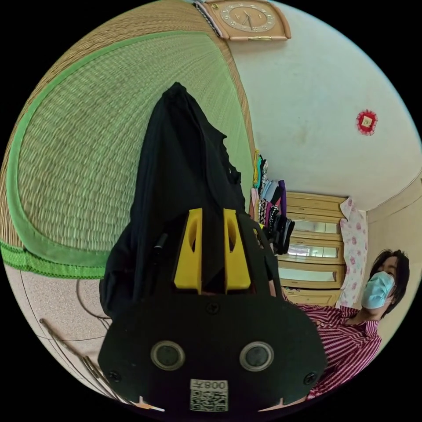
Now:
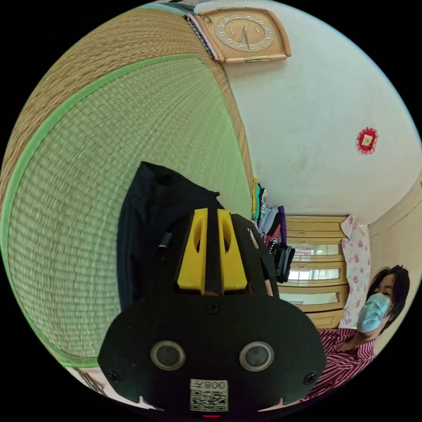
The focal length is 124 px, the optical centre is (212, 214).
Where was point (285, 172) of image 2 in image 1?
[286, 145]
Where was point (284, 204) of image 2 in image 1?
[285, 178]
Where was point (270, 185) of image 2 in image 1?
[271, 156]
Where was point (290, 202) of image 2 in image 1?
[291, 177]
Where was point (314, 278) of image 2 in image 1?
[312, 255]
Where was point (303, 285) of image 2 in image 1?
[301, 261]
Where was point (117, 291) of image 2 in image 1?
[138, 160]
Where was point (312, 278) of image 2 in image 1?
[310, 254]
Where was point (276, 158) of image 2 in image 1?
[277, 130]
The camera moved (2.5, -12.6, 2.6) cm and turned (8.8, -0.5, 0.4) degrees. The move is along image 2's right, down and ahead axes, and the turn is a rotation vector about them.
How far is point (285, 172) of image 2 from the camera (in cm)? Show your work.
Same point in image 1: (286, 145)
Lens distortion: too large to triangulate
Depth by eye ≈ 107.9 cm
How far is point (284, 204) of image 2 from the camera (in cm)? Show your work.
Same point in image 1: (285, 178)
Lens distortion: too large to triangulate
Depth by eye ≈ 159.4 cm
